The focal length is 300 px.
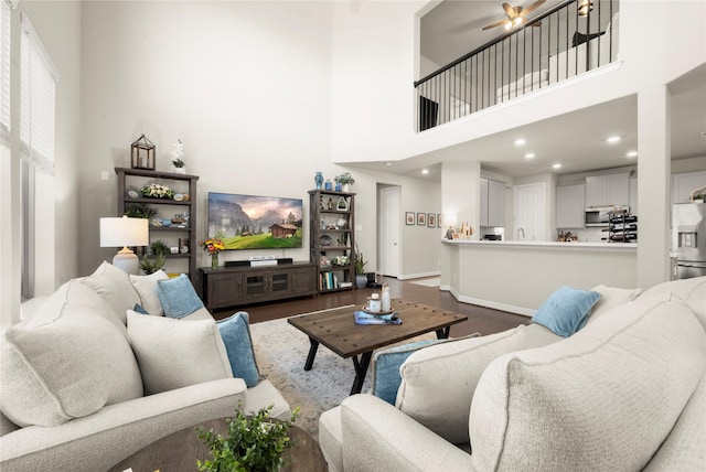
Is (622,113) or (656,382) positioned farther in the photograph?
(622,113)

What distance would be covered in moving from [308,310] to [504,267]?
2990mm

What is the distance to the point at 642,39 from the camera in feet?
9.51

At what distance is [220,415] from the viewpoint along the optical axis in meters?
1.02

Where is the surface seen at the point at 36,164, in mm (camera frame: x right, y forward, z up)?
(-2377, 2236, 535)

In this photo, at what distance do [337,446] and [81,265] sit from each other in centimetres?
445

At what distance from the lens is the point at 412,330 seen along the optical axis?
222 cm

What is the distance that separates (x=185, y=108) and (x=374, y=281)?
15.2ft

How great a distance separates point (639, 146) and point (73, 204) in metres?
6.14

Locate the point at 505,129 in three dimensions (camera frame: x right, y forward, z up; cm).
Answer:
(204, 397, 142)

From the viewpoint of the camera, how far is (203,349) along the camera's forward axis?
3.61 ft

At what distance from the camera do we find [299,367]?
8.27 feet

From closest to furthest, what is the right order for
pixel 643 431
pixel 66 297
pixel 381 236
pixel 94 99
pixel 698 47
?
pixel 643 431 → pixel 66 297 → pixel 698 47 → pixel 94 99 → pixel 381 236

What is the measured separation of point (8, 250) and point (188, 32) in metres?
4.47

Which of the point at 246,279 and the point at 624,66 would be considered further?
the point at 246,279

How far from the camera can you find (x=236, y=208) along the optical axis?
499 cm

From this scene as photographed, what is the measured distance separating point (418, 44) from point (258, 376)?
240 inches

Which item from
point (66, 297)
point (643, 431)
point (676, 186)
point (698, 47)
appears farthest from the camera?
point (676, 186)

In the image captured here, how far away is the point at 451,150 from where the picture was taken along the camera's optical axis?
16.3 feet

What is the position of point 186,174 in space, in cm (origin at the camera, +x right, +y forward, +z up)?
(-242, 434, 89)

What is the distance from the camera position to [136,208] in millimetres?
4062

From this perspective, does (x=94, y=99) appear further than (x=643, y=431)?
Yes

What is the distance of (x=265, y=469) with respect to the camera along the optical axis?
64cm
